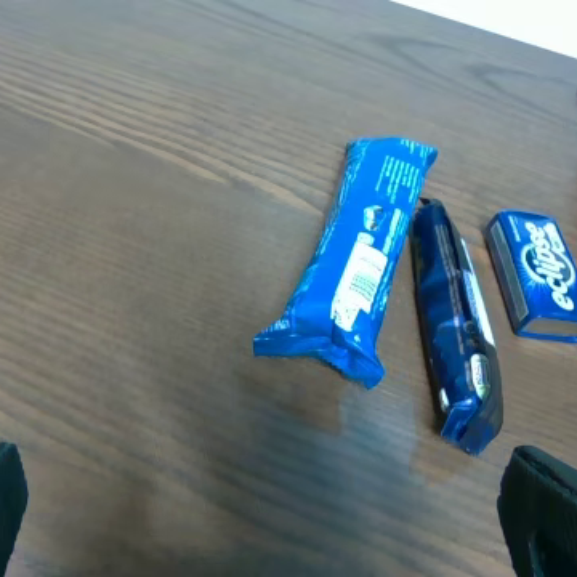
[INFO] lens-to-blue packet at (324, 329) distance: 0.217 metres
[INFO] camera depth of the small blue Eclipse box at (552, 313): 0.265 metres
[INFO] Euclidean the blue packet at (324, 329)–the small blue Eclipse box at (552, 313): 0.131 metres
